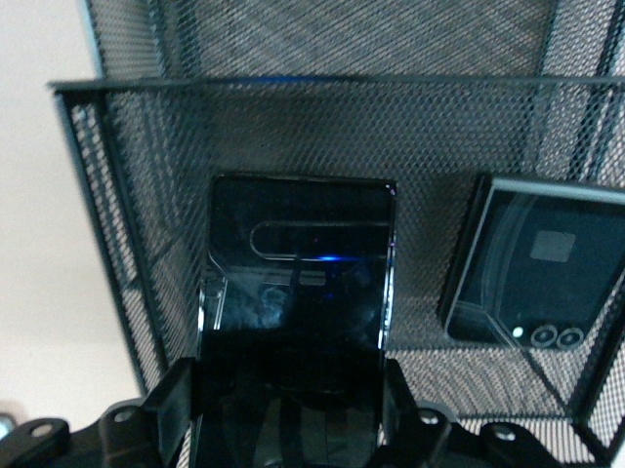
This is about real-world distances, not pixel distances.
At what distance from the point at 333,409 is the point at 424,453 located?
0.169ft

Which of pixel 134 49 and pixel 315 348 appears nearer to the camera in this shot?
pixel 315 348

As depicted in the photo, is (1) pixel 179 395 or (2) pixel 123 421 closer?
(2) pixel 123 421

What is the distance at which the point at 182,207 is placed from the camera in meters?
0.198

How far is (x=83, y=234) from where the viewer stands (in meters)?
0.305

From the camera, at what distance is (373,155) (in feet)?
0.926

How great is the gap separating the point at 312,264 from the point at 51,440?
0.088m

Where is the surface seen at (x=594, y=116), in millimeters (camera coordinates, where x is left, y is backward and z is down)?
(-159, -213, -68)

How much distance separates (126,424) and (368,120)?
0.234 metres

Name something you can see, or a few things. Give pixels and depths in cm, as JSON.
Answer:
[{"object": "longer black slab phone", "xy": [298, 283], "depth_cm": 13.3}, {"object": "squarish black phone", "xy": [531, 263], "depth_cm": 16.6}]

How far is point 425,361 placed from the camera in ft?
0.907

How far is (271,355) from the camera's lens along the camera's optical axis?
0.447 feet

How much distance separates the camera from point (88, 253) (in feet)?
1.023

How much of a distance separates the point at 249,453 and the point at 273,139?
0.202 metres

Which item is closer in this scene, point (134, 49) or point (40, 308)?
point (134, 49)

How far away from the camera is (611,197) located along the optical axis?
155 millimetres

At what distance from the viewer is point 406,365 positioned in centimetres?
27.4

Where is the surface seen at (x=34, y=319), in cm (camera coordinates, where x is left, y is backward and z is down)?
(25.2, -33.7, 7.5)
